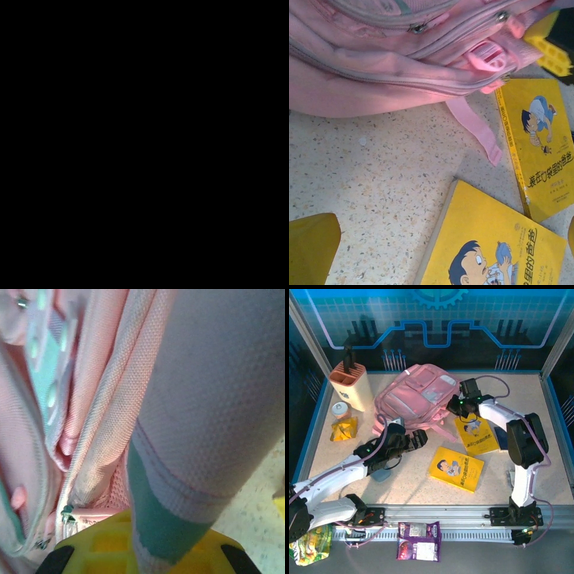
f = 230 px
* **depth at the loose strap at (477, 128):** 28.4 cm
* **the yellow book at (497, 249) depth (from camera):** 26.4 cm
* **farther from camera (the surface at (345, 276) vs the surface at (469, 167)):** The surface at (469, 167)
